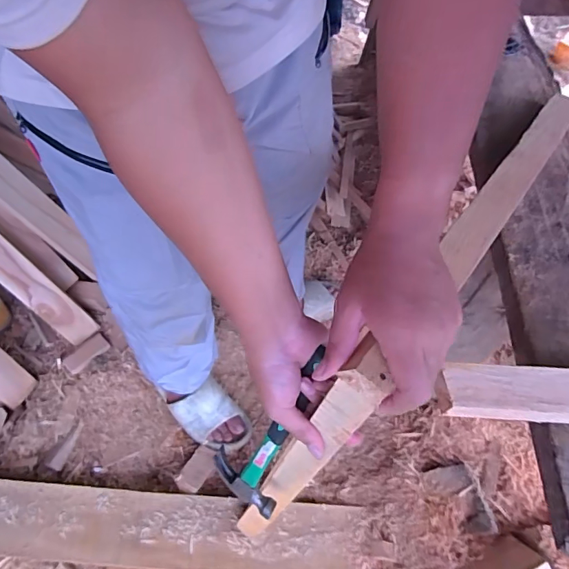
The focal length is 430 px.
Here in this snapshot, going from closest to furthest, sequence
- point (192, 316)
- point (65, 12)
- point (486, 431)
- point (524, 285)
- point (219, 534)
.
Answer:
point (65, 12), point (524, 285), point (192, 316), point (219, 534), point (486, 431)

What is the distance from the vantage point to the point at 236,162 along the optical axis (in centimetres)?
33.1

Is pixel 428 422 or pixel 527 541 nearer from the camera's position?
pixel 527 541

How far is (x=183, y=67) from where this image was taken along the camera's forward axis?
27.7cm

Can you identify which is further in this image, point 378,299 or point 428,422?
point 428,422

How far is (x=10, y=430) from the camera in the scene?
2.903 ft

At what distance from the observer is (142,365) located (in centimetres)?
80.7

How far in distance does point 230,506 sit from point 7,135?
1.052m

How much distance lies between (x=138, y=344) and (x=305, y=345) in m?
0.404

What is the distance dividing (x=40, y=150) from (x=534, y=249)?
1.798 feet

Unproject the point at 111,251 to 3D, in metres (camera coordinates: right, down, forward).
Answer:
(-0.197, -0.038, 0.455)

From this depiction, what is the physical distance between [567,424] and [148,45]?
45.1 centimetres

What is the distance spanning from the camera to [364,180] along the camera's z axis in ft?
5.030

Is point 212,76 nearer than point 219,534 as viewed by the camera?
Yes

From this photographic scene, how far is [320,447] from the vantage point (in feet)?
1.477

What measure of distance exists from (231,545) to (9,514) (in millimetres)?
408

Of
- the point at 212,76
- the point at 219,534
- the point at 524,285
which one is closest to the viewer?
the point at 212,76

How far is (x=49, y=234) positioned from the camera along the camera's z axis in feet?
3.096

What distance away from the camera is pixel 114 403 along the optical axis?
37.98 inches

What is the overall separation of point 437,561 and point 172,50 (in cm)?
88.1

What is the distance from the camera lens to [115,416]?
0.952 meters

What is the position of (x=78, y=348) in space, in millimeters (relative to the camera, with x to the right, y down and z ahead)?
(-519, 156, 1015)

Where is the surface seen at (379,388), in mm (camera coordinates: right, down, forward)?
(68, 78, 360)
